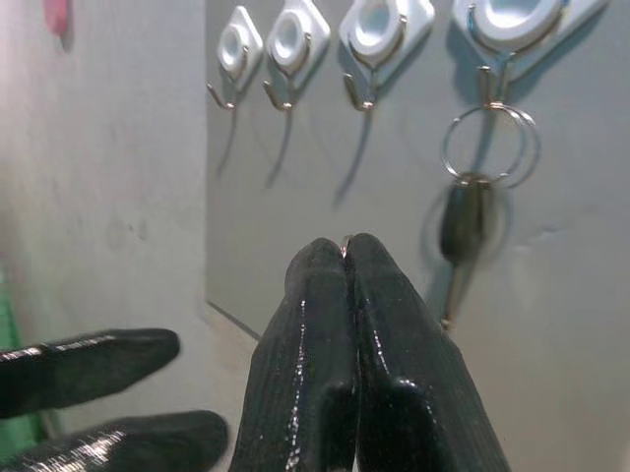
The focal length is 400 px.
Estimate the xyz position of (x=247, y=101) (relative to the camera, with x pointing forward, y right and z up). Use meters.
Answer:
(0.276, -0.047, 0.089)

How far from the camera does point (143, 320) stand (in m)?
0.531

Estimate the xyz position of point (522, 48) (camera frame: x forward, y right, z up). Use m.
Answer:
(0.140, 0.073, 0.064)

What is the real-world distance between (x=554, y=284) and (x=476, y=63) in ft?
0.287

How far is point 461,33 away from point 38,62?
0.829 m

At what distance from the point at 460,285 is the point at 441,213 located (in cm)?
3.1

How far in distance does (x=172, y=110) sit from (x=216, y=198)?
11.4cm

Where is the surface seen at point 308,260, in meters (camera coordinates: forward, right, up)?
(0.085, -0.001, -0.007)

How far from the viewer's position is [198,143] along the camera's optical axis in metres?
0.346

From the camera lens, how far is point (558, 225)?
138 mm

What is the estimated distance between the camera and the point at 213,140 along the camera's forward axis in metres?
0.324

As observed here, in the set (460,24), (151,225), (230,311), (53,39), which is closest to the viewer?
(460,24)

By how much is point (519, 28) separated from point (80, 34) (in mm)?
581

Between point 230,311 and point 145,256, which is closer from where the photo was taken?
point 230,311

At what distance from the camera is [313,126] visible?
22.7 cm

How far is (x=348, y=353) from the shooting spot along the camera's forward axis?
0.203 feet

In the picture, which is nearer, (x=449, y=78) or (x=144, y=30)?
(x=449, y=78)

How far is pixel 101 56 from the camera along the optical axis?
0.493 meters

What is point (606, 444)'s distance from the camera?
0.443 ft

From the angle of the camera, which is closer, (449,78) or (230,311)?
(449,78)

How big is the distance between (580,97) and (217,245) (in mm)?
277

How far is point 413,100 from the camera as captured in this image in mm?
175

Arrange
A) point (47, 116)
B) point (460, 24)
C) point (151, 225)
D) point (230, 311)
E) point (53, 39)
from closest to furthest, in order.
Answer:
point (460, 24)
point (230, 311)
point (151, 225)
point (53, 39)
point (47, 116)
